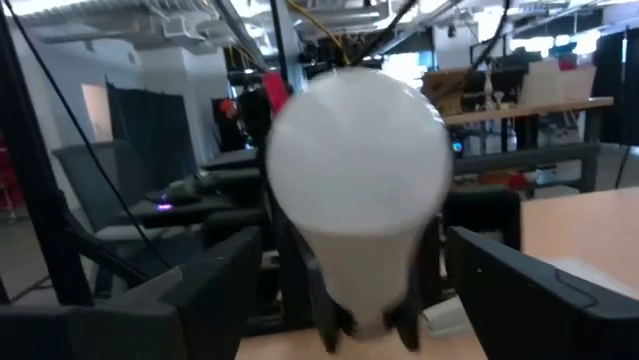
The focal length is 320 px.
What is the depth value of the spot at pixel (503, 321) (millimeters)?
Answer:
77
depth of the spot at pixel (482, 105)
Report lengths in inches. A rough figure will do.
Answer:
85
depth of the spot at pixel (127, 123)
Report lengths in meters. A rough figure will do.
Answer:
4.14
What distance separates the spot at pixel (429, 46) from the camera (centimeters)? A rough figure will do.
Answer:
512
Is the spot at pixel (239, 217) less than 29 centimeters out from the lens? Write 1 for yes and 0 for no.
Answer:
1
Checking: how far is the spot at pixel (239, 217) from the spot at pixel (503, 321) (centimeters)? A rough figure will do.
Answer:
16
